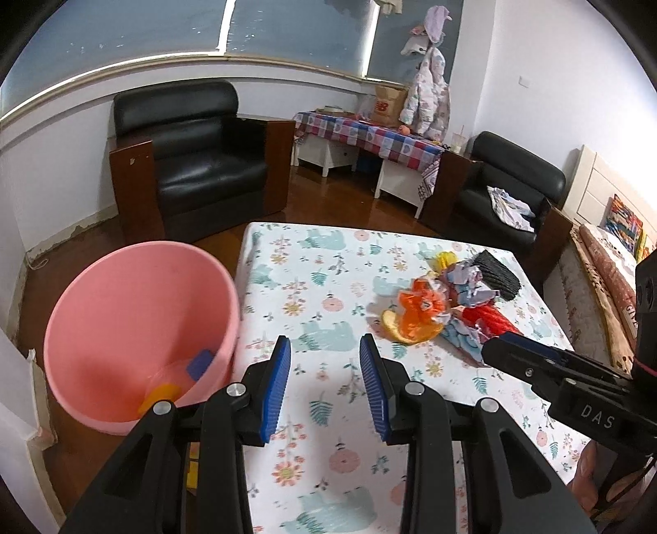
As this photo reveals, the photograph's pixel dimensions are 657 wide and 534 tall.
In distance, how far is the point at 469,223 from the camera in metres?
1.342

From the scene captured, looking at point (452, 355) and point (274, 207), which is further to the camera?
point (274, 207)

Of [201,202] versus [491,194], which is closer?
[201,202]

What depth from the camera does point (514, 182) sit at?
1365 mm

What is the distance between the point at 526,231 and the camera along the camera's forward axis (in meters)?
1.080

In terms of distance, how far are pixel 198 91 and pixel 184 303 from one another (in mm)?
1500

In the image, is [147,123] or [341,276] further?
[147,123]

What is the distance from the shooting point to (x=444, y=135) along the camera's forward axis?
1.643 meters

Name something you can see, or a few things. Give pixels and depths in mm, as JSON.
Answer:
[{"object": "worktop", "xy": [320, 288], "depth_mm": 301}, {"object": "black armchair", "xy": [197, 156], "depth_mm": 1088}, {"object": "pink bucket", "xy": [136, 329], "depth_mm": 278}]

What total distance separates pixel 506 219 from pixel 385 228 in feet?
2.470

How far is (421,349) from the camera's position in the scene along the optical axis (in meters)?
0.254

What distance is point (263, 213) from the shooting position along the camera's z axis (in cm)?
132.7

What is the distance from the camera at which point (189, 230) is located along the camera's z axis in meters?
1.028

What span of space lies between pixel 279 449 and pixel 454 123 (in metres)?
2.243

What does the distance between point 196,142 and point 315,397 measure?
1476mm

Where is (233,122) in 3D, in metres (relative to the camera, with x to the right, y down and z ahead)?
(-0.527, -0.882, 1.163)

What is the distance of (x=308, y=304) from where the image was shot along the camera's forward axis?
0.279 metres

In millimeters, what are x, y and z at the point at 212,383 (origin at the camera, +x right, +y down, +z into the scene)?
(-83, 76, 159)
